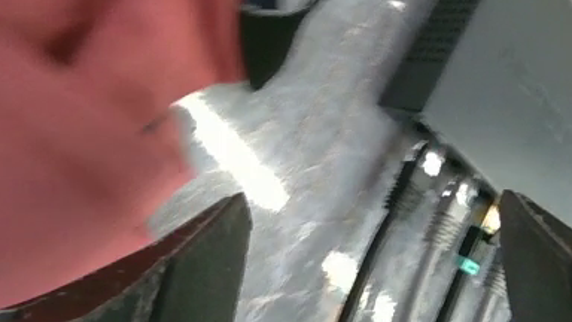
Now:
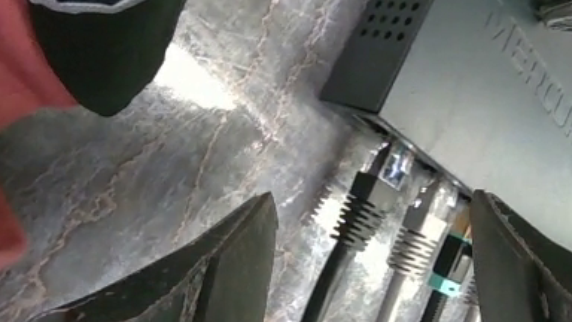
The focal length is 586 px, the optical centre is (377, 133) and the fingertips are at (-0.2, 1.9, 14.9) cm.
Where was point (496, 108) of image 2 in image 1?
[509, 121]
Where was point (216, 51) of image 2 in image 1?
[311, 63]
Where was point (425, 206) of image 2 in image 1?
[453, 194]
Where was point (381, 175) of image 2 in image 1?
[421, 165]
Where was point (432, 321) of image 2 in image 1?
[455, 292]
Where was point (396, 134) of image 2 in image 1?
[435, 132]
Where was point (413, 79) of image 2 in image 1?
[447, 94]
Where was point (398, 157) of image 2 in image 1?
[434, 153]
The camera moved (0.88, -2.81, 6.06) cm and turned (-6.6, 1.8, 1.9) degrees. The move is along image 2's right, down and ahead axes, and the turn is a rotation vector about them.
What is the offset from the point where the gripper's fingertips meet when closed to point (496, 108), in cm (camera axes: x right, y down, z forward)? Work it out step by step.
Same point in image 1: (509, 121)
Lens distortion: small
With the camera's turn undone = (509, 121) rotated by (6.6, -1.8, -1.9) degrees = (489, 49)
Parallax in y = 49 - 108 = -59 px
Pixels from centre = 49 - 133 = -84 px
Depth = (focal length · move down - pixels from centre · move ahead) / parallax = (586 · (-2.81) - (-84) · 6.06) / (-59) = (-1646.66 - (-509.04)) / (-59) = -1137.62 / (-59) = 19.3 cm
Right of the camera = (x - centre x) · depth / focal length = (496 - 377) · 19.3 / 586 = 3.9 cm
Down from the camera = (y - centre y) · depth / focal length = (108 - 133) · 19.3 / 586 = -0.8 cm
From the fingertips = (right, down, depth) - fingertips = (3.9, -0.8, 19.3) - (-0.2, 1.9, 14.9) = (4.1, -2.7, 4.4) cm
Between the fingers? no
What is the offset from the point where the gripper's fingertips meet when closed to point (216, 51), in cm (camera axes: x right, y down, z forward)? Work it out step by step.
Same point in image 1: (311, 63)
Lens distortion: small
With the camera's turn undone = (311, 63) rotated by (6.6, -1.8, -1.9) degrees = (287, -5)
Parallax in x = 287 - 216 = 71 px
Pixels from centre = 287 - 377 = -90 px
Depth = (focal length · move right - pixels from centre · move ahead) / parallax = (586 · 0.88 - (-90) · 6.06) / 71 = (515.68 - (-545.4)) / 71 = 1061.08 / 71 = 14.9 cm
Right of the camera = (x - centre x) · depth / focal length = (216 - 377) · 14.9 / 586 = -4.1 cm
Down from the camera = (y - centre y) · depth / focal length = (51 - 133) · 14.9 / 586 = -2.1 cm
From the fingertips = (right, down, depth) - fingertips = (-4.1, -2.1, 14.9) - (-0.2, 1.9, 14.9) = (-3.9, -4.0, 0.0) cm
Between the fingers? no
